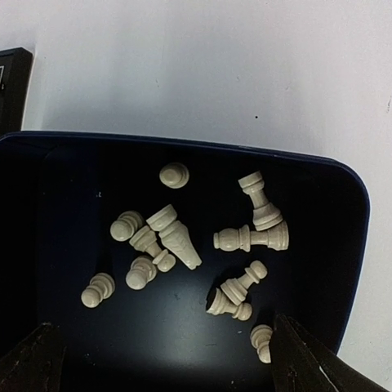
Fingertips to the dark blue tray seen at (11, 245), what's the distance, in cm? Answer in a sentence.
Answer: The gap between the jaw tips and the dark blue tray seen at (11, 245) is about 11.1 centimeters.
